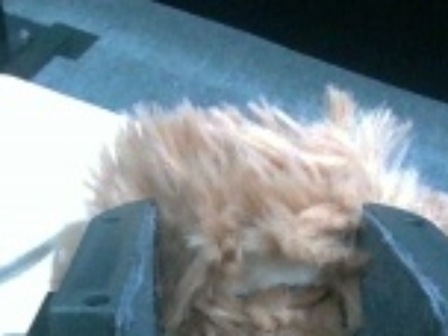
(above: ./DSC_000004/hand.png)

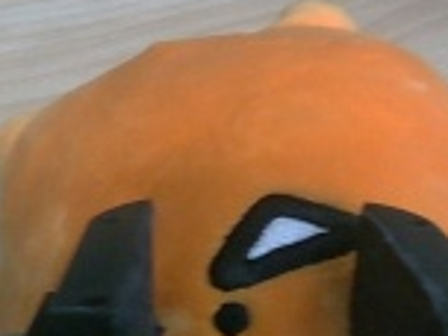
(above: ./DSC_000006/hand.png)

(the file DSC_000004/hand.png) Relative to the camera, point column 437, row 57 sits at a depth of 126.7cm.
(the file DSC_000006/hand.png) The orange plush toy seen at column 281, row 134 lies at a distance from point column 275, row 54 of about 2.7cm.
